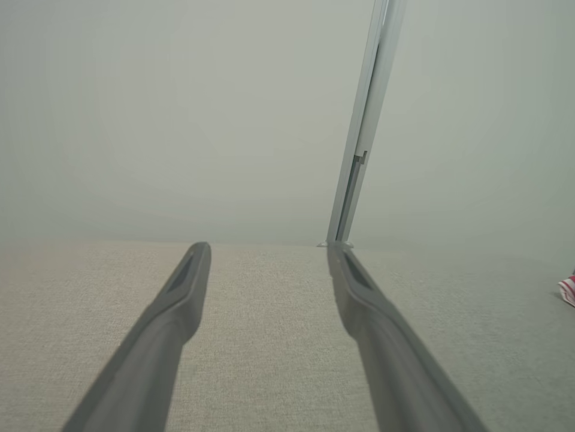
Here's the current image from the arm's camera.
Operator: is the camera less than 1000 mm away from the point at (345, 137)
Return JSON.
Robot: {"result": true}
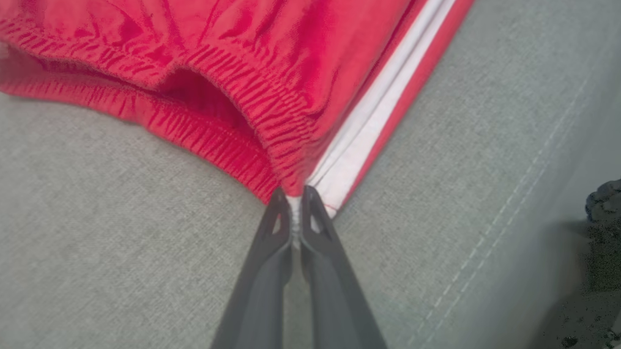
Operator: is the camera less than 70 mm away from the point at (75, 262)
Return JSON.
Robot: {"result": false}
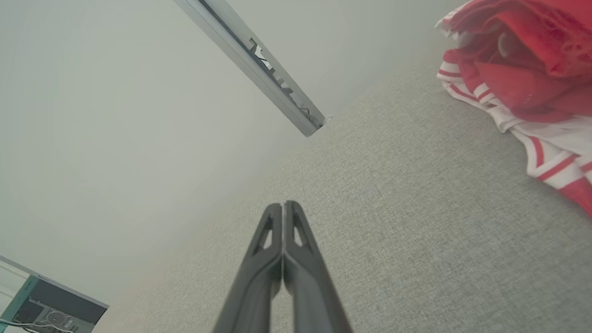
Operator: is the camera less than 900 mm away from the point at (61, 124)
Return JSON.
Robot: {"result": true}
